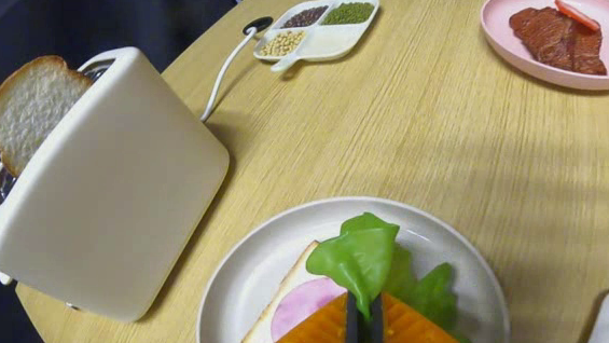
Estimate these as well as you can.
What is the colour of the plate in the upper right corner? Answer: The plate in the upper right corner is pink.
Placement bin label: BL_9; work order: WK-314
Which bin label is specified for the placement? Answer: The specified placement bin label is BL_9.
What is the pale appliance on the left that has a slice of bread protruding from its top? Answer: A toaster
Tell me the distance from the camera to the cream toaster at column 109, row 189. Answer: Approximately 8.9 inches.
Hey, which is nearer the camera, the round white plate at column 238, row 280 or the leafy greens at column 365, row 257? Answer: The leafy greens.
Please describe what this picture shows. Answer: A gripper with orange fingers holds a green leaf above a plate with bread and other food on a wooden table, with a toaster, a divided dish and another plate of food nearby.
